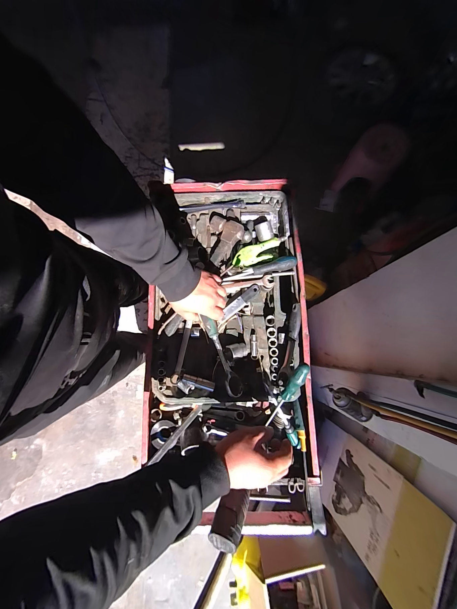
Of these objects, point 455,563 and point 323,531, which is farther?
point 455,563

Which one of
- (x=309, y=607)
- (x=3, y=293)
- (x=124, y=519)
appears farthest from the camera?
(x=309, y=607)

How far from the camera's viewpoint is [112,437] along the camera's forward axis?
4.171 feet

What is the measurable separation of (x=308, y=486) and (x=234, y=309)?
0.405m

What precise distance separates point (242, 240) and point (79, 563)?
22.81 inches

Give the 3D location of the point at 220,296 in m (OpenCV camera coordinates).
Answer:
(-0.018, -0.017, 0.516)

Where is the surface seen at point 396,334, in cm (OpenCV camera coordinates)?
(46.0, 8.1, 64.4)

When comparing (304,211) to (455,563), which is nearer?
(455,563)

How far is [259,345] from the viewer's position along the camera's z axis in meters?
0.572

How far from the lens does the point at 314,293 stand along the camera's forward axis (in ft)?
3.975

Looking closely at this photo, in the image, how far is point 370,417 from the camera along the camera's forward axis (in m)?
0.705

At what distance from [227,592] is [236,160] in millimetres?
2360

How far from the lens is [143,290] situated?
42.95 inches

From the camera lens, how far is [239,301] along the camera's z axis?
1.882 feet

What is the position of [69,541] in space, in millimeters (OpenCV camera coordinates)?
(-172, 256, 254)

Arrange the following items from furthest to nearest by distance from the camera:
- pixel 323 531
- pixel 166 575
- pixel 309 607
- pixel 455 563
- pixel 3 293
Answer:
1. pixel 166 575
2. pixel 309 607
3. pixel 455 563
4. pixel 323 531
5. pixel 3 293

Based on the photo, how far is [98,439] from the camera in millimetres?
1267

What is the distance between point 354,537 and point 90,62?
90.45 inches

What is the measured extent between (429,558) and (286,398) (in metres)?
0.656

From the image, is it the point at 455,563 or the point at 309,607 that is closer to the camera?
the point at 455,563

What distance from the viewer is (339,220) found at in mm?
1443

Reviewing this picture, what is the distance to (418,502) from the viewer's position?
70.1cm

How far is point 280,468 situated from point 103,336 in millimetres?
385
